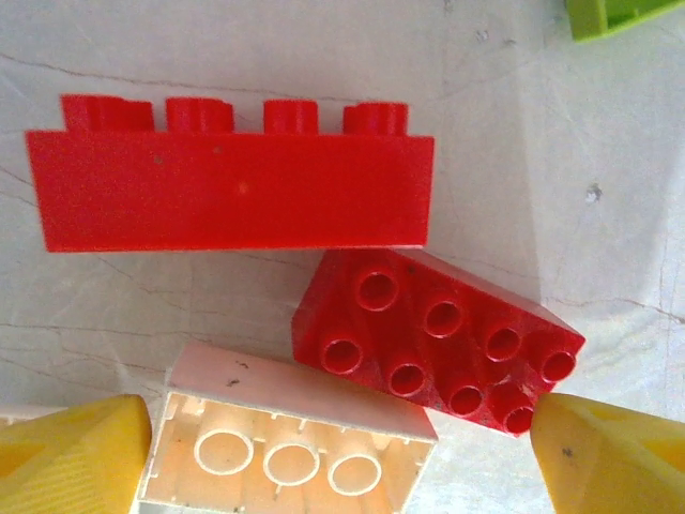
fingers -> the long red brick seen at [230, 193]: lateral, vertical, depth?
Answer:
Left: 0.7 inches, then up: 2.1 inches, then back: 0.1 inches.
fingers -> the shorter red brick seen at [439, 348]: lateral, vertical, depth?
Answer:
Right: 0.9 inches, then up: 0.4 inches, then forward: 0.4 inches.
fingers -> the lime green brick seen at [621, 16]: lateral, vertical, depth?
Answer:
Right: 2.2 inches, then up: 3.1 inches, then forward: 1.1 inches.
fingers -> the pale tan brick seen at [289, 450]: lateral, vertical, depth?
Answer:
Left: 0.5 inches, then down: 0.5 inches, then forward: 0.1 inches.
